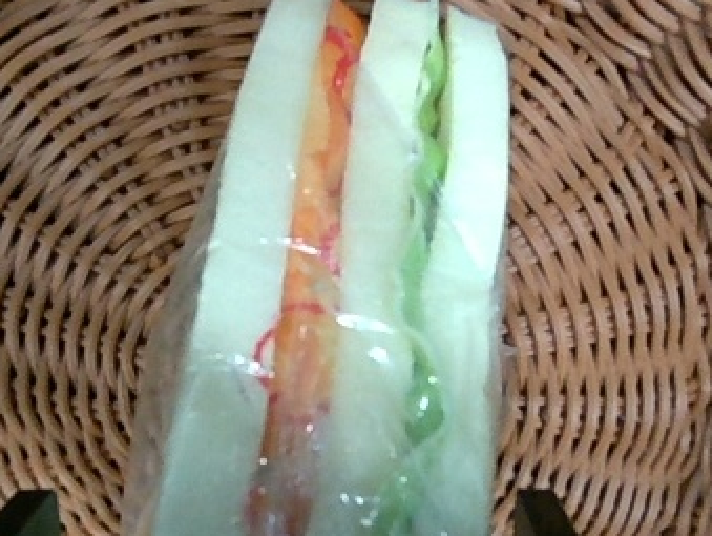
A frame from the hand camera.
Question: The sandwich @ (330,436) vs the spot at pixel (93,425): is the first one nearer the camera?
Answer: yes

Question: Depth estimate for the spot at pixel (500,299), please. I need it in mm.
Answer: I'd say 138 millimeters.

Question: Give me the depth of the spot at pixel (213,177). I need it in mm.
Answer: The camera is 143 millimeters from the spot at pixel (213,177).

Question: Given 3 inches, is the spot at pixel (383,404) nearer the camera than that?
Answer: no

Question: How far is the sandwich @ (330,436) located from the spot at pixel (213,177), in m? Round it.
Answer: I get 0.05 meters.

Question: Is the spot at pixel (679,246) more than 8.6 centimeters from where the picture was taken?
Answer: yes

